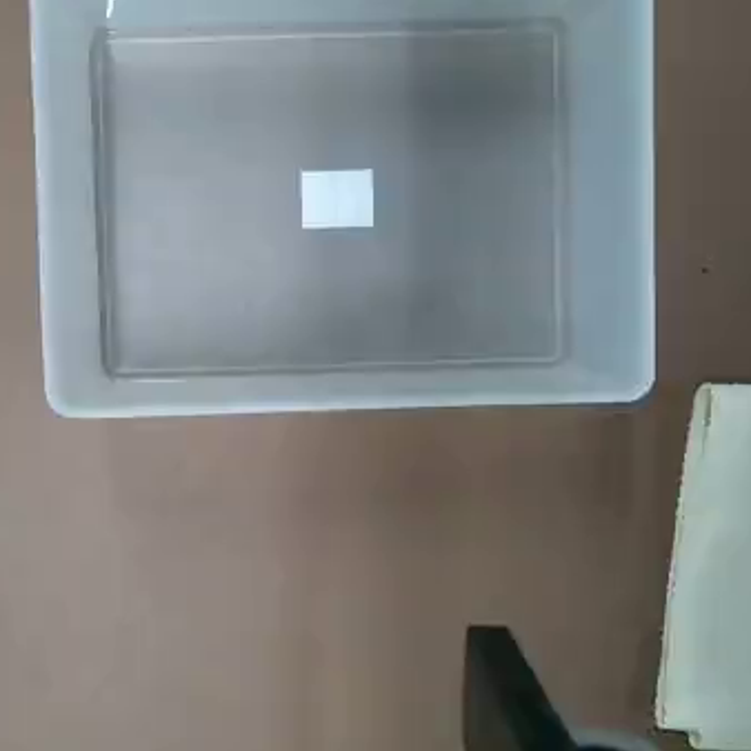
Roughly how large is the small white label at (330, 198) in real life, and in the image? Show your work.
Real size ≈ 4.5 cm
Edges: (301, 198), (372, 198)
Size in pixels = 372 - 301 = 71 px
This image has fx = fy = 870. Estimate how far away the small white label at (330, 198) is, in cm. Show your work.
Depth = focal length * real size / size in pixels = 870 * 4.5 / 71 = 55.1 cm
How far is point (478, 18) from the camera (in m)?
0.537
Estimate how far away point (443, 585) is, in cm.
56.3
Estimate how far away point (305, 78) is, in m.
0.546
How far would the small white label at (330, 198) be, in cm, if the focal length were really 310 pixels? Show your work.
Depth = focal length * real size / size in pixels = 310 * 4.5 / 71 = 19.6 cm
